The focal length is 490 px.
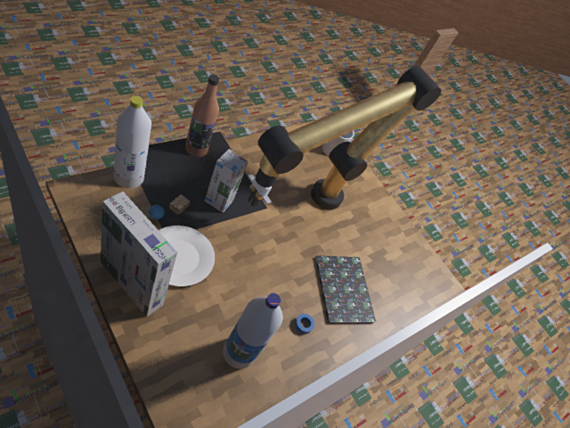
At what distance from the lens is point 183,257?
137.5cm

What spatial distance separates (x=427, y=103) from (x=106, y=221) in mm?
922

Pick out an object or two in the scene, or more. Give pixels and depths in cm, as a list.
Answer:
- book [345, 290]: 147.2 cm
- bottle [132, 144]: 131.3 cm
- plate [189, 255]: 138.5 cm

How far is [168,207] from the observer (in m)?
1.463

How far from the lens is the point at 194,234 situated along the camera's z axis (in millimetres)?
1419

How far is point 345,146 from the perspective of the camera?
4.981 ft

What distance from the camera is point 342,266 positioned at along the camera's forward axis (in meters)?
1.522

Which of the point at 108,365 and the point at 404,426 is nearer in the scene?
the point at 108,365

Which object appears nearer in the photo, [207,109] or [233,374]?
[233,374]

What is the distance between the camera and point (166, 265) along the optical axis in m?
1.080

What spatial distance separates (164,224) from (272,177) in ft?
1.175

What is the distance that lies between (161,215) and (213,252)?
184 mm

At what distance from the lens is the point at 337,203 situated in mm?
1641

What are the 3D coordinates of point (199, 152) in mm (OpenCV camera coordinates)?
(-279, -200, 1600)

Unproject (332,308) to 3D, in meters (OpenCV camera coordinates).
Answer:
(0.139, 0.276, 1.420)

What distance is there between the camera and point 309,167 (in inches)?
68.89

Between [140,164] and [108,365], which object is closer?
[108,365]

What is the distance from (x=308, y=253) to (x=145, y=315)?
1.736 ft
